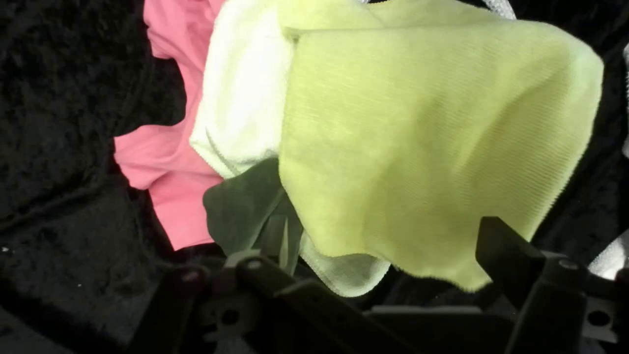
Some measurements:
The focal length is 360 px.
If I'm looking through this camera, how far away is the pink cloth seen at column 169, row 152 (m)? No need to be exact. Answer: About 0.29 m.
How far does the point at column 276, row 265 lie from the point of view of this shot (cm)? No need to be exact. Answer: About 12 cm.
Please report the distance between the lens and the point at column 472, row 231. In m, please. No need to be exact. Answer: About 0.18 m.
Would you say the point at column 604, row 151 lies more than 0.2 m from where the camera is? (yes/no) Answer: Yes.
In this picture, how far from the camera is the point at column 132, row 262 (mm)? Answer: About 331 mm.
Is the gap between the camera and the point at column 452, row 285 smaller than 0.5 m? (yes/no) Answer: Yes.
